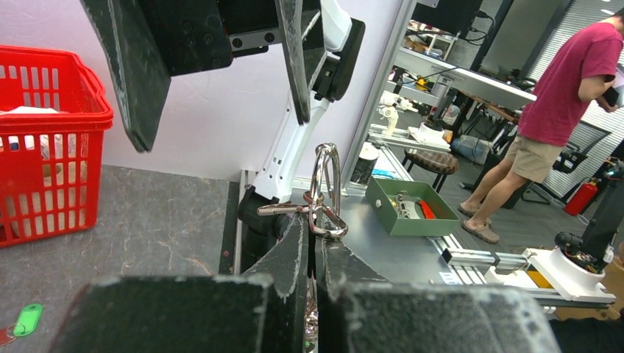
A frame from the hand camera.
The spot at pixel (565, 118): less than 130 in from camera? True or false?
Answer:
true
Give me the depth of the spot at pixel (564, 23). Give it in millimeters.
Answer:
3883 mm
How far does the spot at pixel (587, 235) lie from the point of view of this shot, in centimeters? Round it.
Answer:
74 cm
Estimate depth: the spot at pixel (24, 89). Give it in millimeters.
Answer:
617 mm
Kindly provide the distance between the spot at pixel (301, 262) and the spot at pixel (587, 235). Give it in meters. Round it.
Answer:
0.93 m
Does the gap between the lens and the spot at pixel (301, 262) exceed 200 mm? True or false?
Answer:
false
